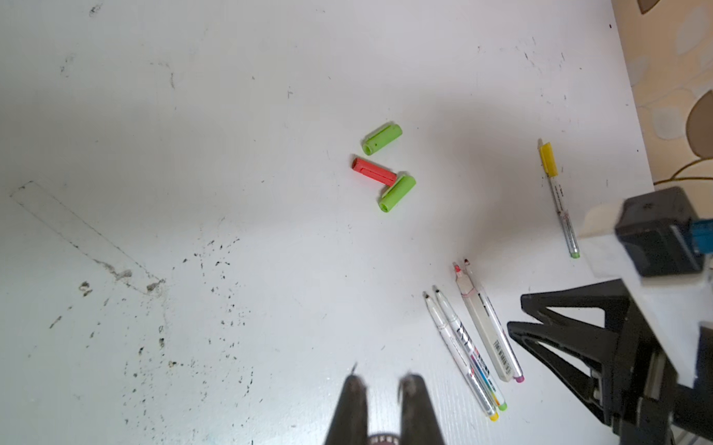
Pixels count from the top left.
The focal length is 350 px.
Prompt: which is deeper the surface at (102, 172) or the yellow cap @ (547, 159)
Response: That would be the yellow cap @ (547, 159).

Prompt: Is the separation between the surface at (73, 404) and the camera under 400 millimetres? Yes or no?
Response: Yes

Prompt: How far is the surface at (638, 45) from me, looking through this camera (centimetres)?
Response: Somewhere near 61.3 centimetres.

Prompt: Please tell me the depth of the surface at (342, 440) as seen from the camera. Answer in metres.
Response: Approximately 0.074 metres.

